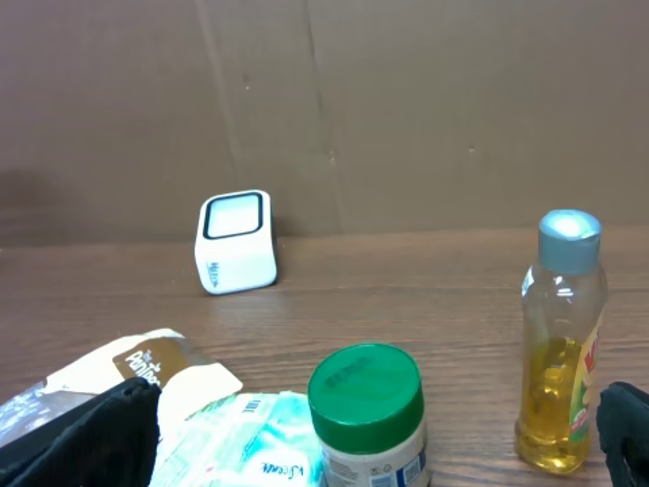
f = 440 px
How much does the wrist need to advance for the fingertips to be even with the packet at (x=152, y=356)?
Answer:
approx. 22.3 centimeters
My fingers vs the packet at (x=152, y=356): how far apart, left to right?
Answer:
left: 20.3 centimeters
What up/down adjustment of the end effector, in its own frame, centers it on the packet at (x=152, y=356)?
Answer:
down: 17.1 centimeters
